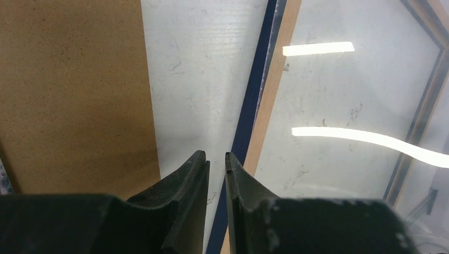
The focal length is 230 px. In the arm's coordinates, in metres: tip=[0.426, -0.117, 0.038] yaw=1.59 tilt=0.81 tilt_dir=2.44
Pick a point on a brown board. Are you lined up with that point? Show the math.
Brown board: pixel (78, 139)
Going straight down, the gripper lands at: (195, 143)
Error right in the image ≈ -0.073 m
Error up in the image ≈ 0.019 m
Image right, in the arm's axes = (cos(yaw), sin(yaw)) = (cos(1.59), sin(1.59)) = (-0.019, 1.000)
Image up, in the arm's axes = (-sin(yaw), cos(yaw)) = (-1.000, -0.019)
Move = error right × image right + error up × image up = -0.073 × (-0.019, 1.000) + 0.019 × (-1.000, -0.019) = (-0.018, -0.073) m
Goal = tip + move = (0.426, -0.117) + (-0.018, -0.073) = (0.408, -0.190) m
Distance to move = √((-0.018)² + (-0.073)²) = 0.075 m
Lined up (within 0.02 m)? 0.075 ≥ 0.02, so no
